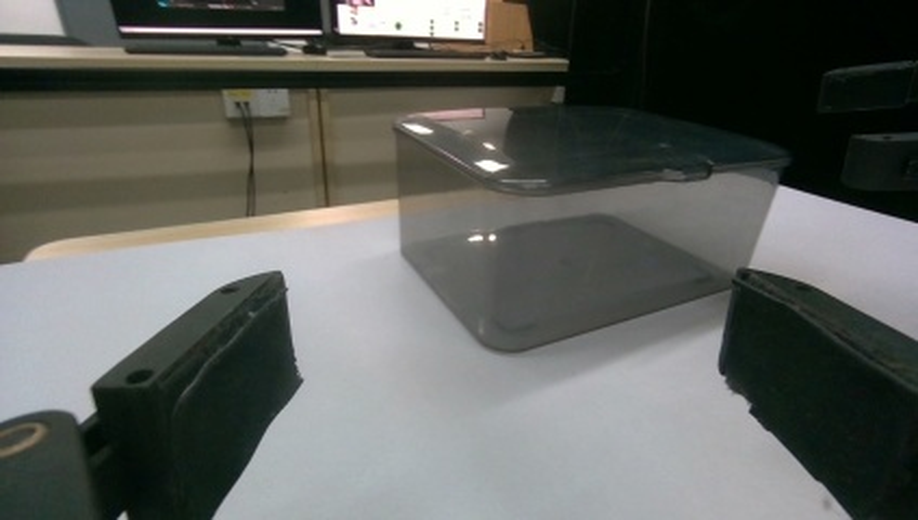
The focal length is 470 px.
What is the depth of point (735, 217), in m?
0.302
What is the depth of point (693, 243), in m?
0.294
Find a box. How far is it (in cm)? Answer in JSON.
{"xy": [585, 217], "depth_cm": 24.3}
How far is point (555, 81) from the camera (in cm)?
135.3
